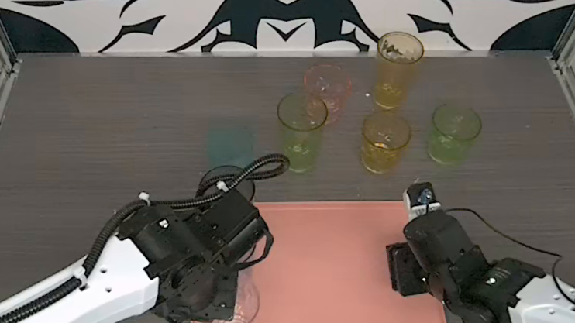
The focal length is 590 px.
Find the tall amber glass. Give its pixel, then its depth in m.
(395, 80), 1.166 m
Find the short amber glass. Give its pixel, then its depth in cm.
(380, 152), 108.3 cm
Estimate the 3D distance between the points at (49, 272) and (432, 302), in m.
0.618
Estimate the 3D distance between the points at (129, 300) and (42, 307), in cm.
7.6
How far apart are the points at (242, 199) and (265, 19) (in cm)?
66.9
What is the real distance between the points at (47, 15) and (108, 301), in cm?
86.1
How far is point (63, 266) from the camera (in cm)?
50.3
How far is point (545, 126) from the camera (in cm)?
114.7
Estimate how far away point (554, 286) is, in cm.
59.7
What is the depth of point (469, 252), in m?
0.681
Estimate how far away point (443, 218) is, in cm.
68.4
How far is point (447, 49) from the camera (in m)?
1.283
